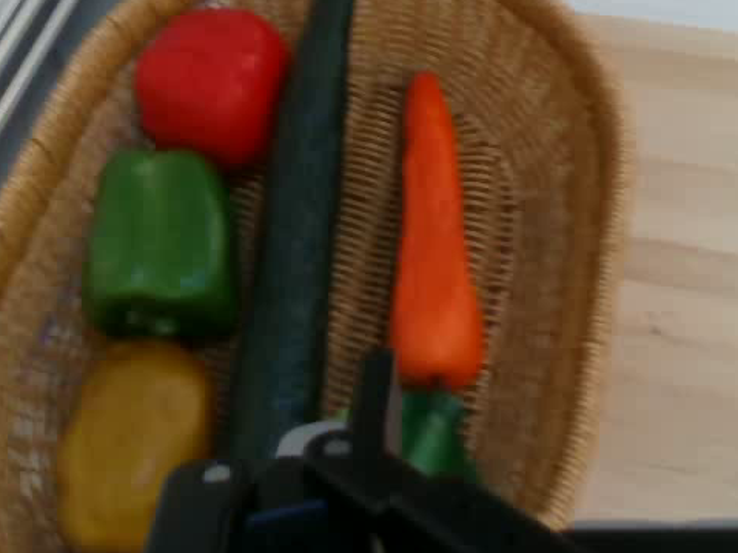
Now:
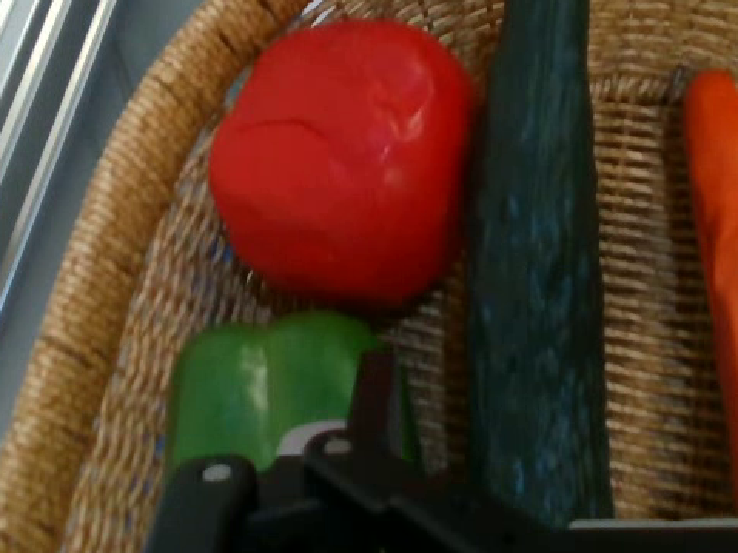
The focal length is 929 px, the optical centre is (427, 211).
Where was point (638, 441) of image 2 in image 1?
[359, 259]
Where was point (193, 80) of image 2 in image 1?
[131, 26]
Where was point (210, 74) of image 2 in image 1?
[141, 25]
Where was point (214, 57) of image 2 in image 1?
[145, 16]
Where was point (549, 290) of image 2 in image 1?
[312, 149]
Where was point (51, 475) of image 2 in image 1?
[24, 212]
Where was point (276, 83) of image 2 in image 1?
[180, 31]
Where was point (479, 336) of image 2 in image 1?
[273, 172]
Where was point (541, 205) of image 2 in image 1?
[314, 107]
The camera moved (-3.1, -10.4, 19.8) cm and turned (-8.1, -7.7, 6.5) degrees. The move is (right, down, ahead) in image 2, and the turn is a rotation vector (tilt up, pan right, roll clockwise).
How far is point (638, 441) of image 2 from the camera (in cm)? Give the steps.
Same point in image 1: (359, 259)
Lens distortion: small
Without the rotation = (359, 259) rotated by (8.1, 7.7, -6.5) degrees = (482, 128)
Disparity in y = 128 - 441 = -313 px
Pixels from centre = 128 - 211 = -83 px
Depth = (focal length · move down - pixels from centre · move ahead) / disparity = (929 · (-10.4) - (-83) · 19.8) / (-313) = (-9661.6 - (-1643.4)) / (-313) = -8018.2 / (-313) = 25.6 cm
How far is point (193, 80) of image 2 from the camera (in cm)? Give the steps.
Same point in image 1: (131, 26)
Lens distortion: small
Without the rotation = (131, 26) rotated by (8.1, 7.7, -6.5) degrees = (229, -78)
Disparity in y = -78 - 80 = -158 px
Pixels from centre = -78 - 211 = -289 px
Depth = (focal length · move down - pixels from centre · move ahead) / disparity = (929 · (-10.4) - (-289) · 19.8) / (-158) = (-9661.6 - (-5722.2)) / (-158) = -3939.4 / (-158) = 24.9 cm
